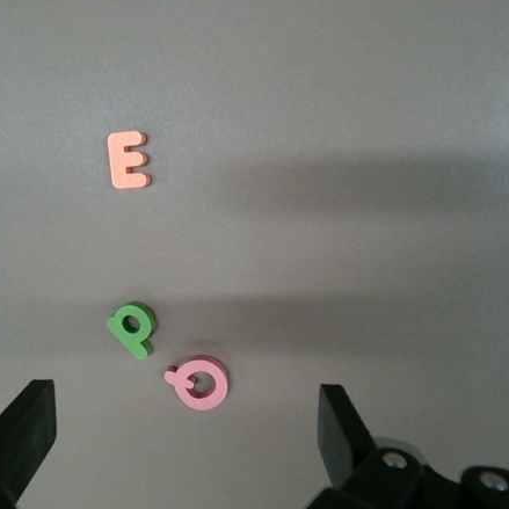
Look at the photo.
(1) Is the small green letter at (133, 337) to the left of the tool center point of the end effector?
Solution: Yes
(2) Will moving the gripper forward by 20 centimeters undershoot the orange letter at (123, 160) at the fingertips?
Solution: No
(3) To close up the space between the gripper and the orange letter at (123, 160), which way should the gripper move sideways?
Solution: Left
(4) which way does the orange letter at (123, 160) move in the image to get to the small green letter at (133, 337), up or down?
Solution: Down
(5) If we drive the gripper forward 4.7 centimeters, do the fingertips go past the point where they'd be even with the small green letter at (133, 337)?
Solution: No
